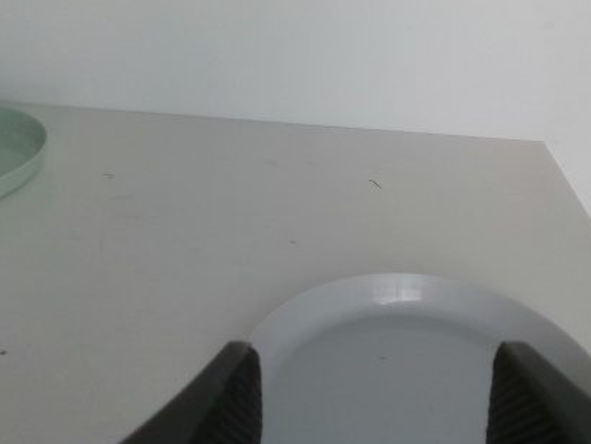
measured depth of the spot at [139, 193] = 52.0cm.
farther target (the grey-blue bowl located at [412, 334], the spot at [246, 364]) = The grey-blue bowl located at [412, 334].
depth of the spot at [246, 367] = 10.3cm.
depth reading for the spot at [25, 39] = 64.2cm.
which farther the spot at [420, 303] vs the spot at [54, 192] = The spot at [54, 192].
